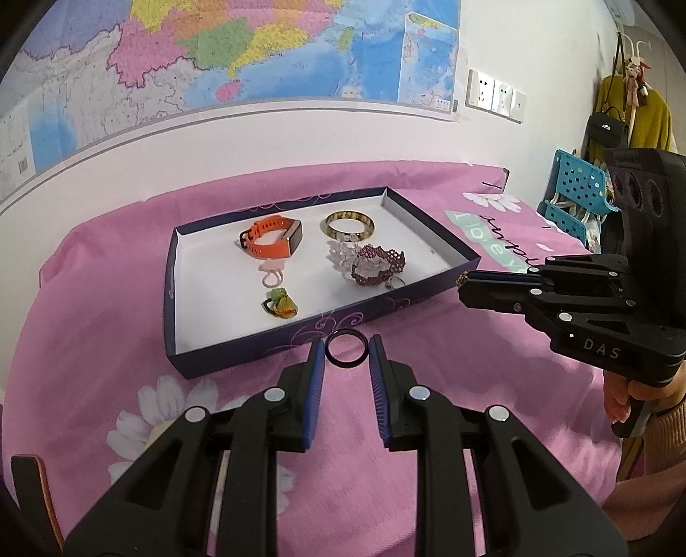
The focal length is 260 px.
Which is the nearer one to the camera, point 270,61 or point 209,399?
point 209,399

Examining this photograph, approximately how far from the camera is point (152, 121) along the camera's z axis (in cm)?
24.3

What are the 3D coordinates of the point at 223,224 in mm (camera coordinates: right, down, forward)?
(-147, -63, 292)

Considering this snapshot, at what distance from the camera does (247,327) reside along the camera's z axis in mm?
205

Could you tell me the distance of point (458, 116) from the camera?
0.44m

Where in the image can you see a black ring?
[346,343]

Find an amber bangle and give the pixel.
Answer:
[350, 223]

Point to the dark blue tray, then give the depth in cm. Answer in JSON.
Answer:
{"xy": [240, 356], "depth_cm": 17.3}

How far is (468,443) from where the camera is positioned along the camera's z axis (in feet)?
0.21

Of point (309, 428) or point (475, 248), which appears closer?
point (309, 428)

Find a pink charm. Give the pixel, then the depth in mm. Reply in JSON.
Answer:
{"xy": [272, 277], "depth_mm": 252}

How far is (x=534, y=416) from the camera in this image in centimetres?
14.9

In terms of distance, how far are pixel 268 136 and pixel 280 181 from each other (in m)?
0.07

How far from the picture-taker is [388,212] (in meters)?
0.37

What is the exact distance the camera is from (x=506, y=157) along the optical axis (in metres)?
0.58

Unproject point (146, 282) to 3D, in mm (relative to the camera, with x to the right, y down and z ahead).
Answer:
(-220, 7, 232)

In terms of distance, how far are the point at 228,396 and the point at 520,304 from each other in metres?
0.20

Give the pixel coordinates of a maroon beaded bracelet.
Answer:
(380, 266)

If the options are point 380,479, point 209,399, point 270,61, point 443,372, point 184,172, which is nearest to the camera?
point 380,479

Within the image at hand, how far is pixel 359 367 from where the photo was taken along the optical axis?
0.615ft

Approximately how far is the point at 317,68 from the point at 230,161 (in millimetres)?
193

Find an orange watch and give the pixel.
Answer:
(272, 238)

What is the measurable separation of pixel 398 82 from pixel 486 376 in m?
0.45
